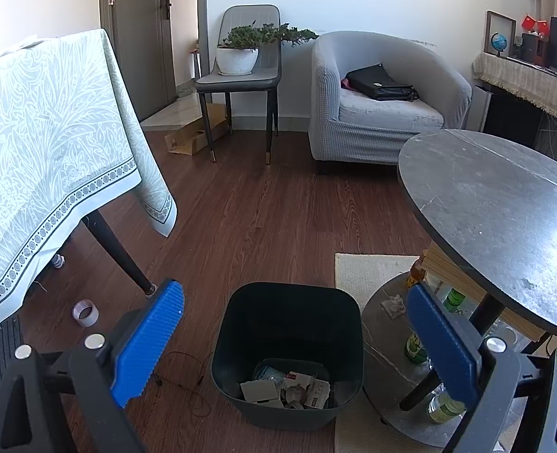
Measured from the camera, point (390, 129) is 42.7 in away.
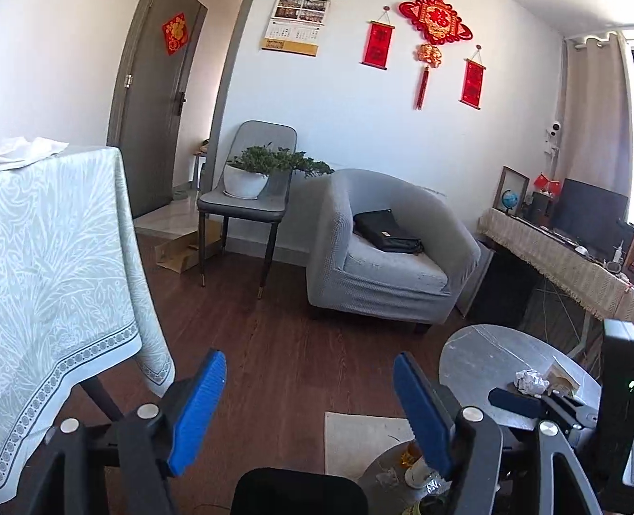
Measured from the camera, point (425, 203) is 57.7 in away.
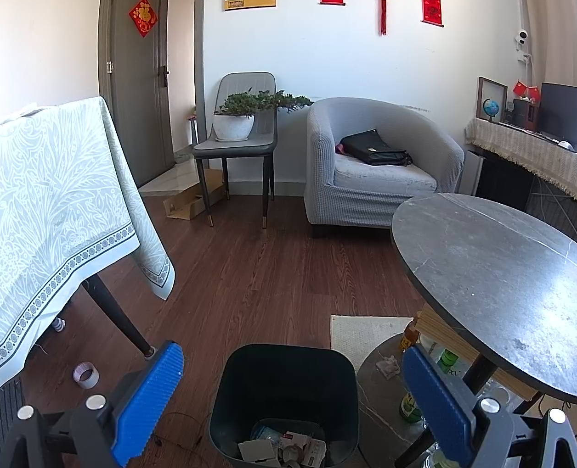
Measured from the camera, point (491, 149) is 50.8 in away.
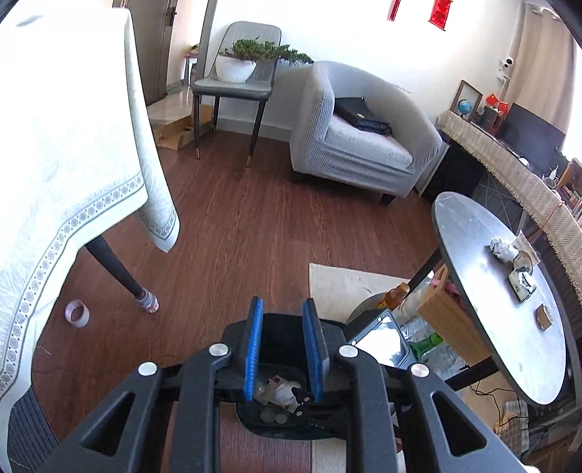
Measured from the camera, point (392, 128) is 47.3 in away.
